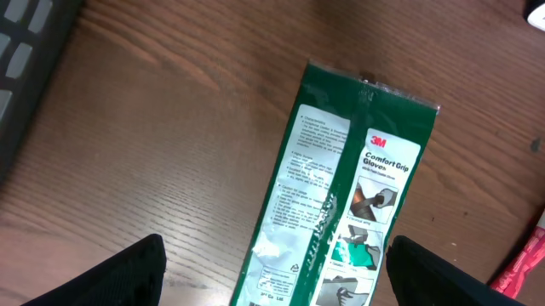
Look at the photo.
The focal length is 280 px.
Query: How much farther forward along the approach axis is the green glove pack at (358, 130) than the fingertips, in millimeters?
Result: 175mm
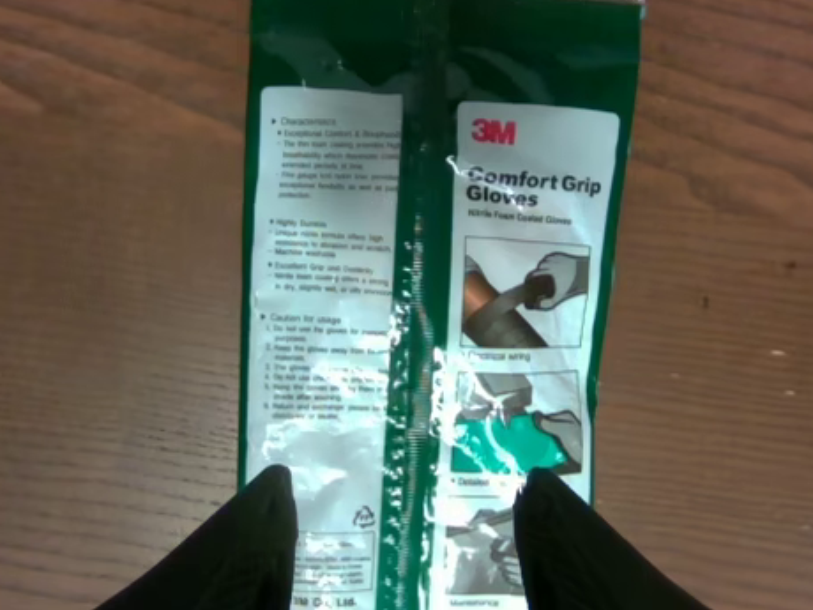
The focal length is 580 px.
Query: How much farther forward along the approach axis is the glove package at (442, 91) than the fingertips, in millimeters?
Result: 137mm
